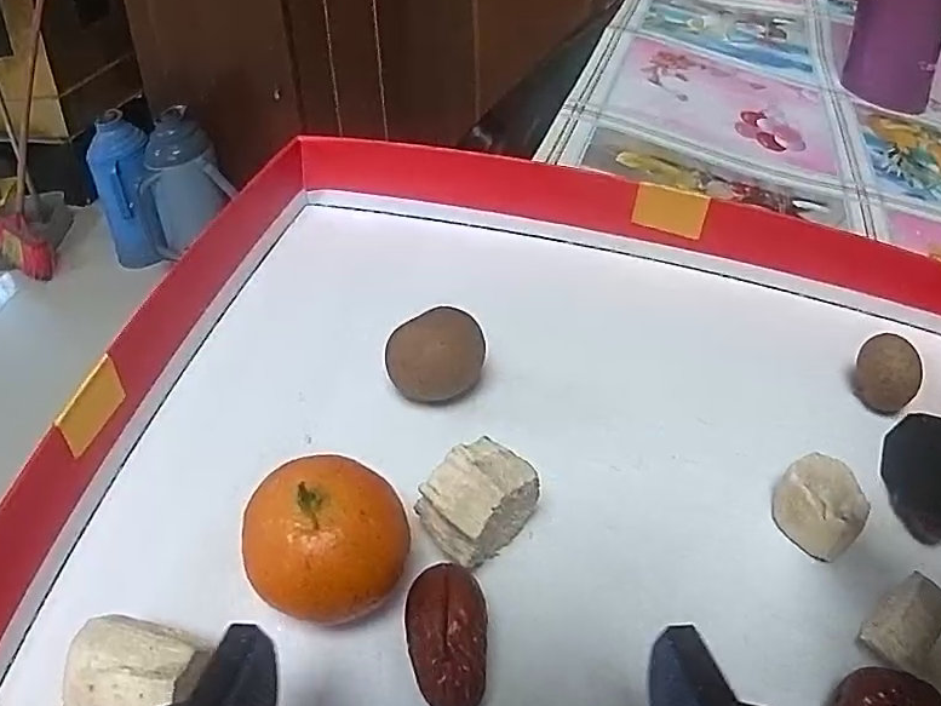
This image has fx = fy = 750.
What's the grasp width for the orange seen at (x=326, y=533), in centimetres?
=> From the image, the width of the orange seen at (x=326, y=533) is estimated at 3 centimeters.
